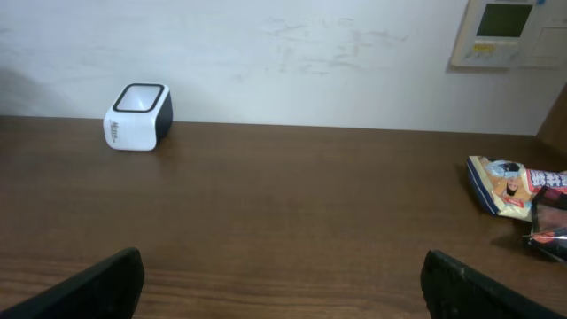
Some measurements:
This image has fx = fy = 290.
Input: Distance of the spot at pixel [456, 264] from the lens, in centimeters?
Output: About 7.9 centimeters
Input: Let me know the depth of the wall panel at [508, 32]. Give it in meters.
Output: About 0.543 meters
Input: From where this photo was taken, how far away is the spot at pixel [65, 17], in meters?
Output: About 0.537 meters
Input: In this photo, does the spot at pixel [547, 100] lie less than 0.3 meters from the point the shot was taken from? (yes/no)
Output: No
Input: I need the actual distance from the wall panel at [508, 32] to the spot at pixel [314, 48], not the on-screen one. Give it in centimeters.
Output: About 37.0 centimeters
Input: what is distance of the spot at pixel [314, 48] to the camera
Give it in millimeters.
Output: About 561 millimeters
